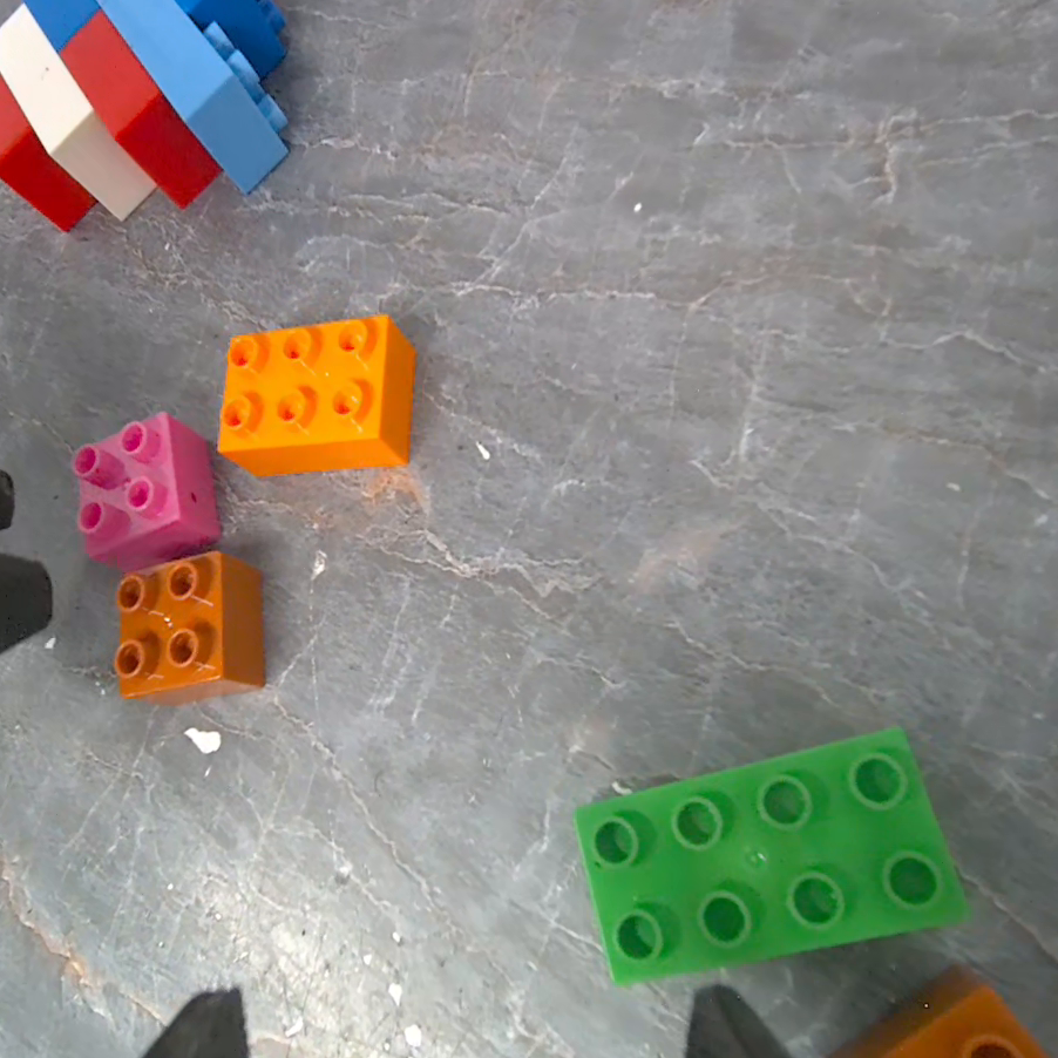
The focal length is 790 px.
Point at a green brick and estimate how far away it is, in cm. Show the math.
Location: (777, 858)
Opposite edges: (595, 904), (935, 823)
Size in pixels = √((935 − 595)² + (904 − 823)²) = 350 px
Physical size ≈ 6.2 cm
Depth = focal length × physical size / size in pixels = 790 × 6.2 / 350 = 14.0 cm
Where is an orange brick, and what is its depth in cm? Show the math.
Location: (190, 632)
Opposite edges: (119, 631), (261, 625)
Size in pixels = √((261 − 119)² + (631 − 625)²) = 142 px
Physical size ≈ 3.7 cm
Depth = focal length × physical size / size in pixels = 790 × 3.7 / 142 = 20.6 cm
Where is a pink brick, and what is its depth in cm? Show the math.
Location: (143, 476)
Opposite edges: (80, 500), (212, 483)
Size in pixels = √((212 − 80)² + (500 − 483)²) = 133 px
Physical size ≈ 3.7 cm
Depth = focal length × physical size / size in pixels = 790 × 3.7 / 133 = 22.0 cm
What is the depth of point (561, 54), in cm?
22.5
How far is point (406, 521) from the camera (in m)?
0.21
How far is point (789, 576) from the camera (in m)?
0.17
